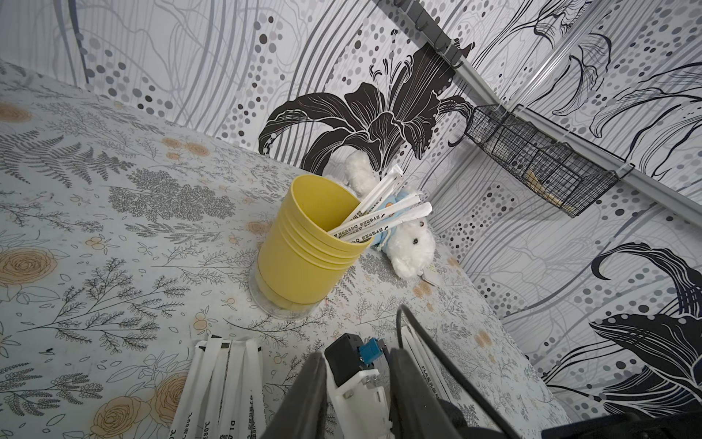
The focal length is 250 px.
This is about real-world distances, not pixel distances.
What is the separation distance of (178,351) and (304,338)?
0.459 feet

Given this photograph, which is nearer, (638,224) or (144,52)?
(144,52)

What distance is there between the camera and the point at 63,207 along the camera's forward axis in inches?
11.00

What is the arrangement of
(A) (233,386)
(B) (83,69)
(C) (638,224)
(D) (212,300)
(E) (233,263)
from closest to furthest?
(A) (233,386), (D) (212,300), (E) (233,263), (B) (83,69), (C) (638,224)

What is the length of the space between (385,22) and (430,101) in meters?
0.245

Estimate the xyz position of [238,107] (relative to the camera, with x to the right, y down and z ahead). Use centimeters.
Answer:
(-26.3, -23.8, 55.3)

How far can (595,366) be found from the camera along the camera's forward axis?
1.930 ft

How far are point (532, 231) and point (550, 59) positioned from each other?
1.673ft

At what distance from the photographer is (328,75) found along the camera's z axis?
579 mm

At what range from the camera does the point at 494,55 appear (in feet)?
2.316

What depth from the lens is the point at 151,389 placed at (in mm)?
218

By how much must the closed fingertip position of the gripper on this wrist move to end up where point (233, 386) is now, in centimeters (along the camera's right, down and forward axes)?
(-12.2, 10.4, 15.2)

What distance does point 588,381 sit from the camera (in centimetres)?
59.3

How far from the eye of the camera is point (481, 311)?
0.669 m

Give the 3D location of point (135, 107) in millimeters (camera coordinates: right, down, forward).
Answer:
(-434, -209, 487)

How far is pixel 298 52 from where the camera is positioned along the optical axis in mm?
530

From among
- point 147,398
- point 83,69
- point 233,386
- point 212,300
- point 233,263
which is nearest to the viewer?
point 147,398

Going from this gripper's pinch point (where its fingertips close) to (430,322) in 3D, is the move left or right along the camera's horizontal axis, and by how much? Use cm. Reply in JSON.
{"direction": "right", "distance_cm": 15.5}

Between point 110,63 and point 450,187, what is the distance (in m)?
0.968

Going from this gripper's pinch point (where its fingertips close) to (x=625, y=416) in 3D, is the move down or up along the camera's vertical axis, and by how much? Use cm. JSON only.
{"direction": "down", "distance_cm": 5.7}

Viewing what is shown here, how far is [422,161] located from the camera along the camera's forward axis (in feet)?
2.842

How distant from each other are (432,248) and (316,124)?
0.411m

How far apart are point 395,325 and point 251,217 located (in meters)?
0.311

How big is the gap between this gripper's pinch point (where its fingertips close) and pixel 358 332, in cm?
31.6

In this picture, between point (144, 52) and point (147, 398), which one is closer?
point (147, 398)

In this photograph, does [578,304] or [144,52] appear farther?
[578,304]

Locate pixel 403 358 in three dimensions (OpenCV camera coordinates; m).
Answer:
(0.017, 0.045, 0.087)
